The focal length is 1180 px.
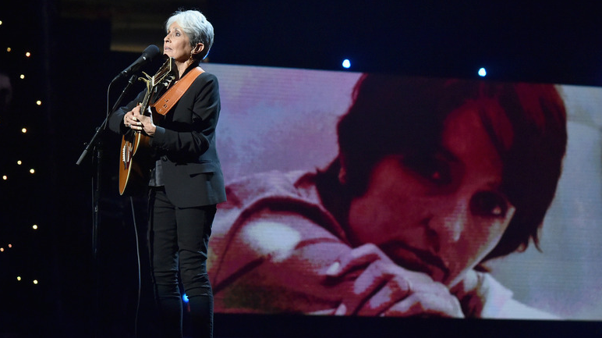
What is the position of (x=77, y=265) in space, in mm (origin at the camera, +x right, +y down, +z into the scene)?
(-1312, 568, 6922)

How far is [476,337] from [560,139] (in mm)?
1415

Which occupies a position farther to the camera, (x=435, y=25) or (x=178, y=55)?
(x=435, y=25)

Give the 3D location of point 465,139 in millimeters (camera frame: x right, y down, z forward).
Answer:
(1058, -191, 7598)

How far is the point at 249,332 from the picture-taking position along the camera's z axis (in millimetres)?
7262

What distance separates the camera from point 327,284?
286 inches

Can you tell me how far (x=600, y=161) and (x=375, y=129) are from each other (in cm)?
155

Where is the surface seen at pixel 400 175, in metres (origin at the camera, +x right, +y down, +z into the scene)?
(0.63, 0.04, 7.48)

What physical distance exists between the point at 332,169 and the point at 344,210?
10.4 inches

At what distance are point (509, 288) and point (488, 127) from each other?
1.04 metres

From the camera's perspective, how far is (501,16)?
786cm

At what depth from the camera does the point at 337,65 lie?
7543 mm

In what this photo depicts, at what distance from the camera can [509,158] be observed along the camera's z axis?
764 cm

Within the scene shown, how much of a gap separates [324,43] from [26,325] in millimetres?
2572

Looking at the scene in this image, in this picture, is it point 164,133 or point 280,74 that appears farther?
point 280,74

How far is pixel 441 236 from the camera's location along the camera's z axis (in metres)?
7.46

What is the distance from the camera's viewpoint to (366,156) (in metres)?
7.45

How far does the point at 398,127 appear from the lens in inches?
296

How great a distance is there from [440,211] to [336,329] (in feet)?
3.27

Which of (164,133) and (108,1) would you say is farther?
(108,1)

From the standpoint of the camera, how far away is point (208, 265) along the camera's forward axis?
714 cm
